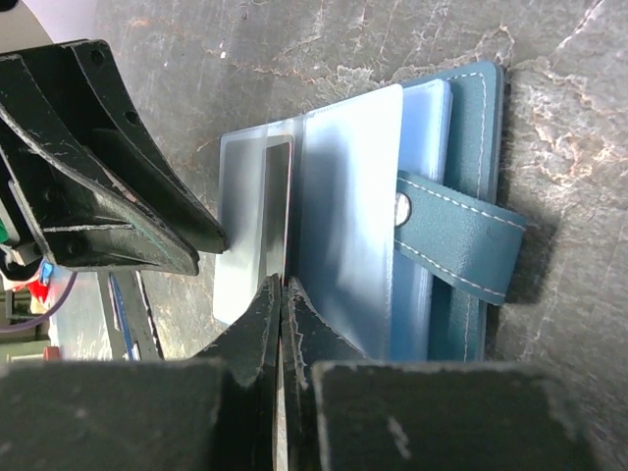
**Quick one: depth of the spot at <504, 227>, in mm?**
About 101 mm.

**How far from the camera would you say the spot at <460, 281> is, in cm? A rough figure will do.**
About 11 cm.

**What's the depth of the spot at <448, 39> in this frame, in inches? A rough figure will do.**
About 5 in.

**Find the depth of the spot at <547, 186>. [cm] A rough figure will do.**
About 11 cm.

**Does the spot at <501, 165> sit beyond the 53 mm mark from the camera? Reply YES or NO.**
YES.

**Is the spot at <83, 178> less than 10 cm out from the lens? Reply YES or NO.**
NO.

